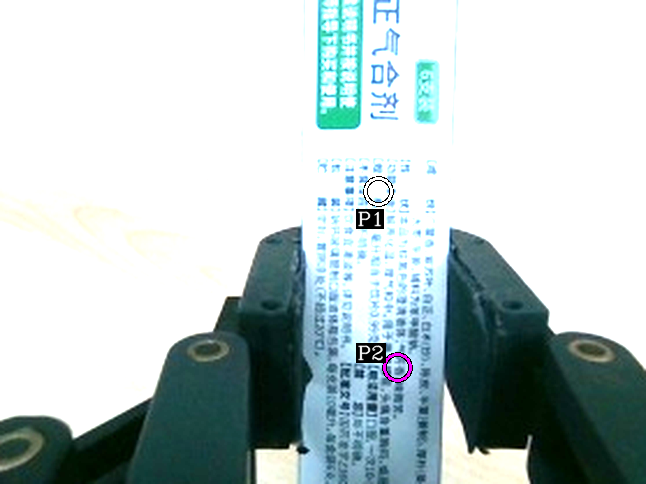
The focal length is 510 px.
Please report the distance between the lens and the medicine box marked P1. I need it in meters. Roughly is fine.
approximately 0.09 meters
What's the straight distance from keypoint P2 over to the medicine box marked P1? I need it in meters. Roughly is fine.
approximately 0.03 meters
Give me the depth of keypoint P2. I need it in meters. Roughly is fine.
approximately 0.09 meters
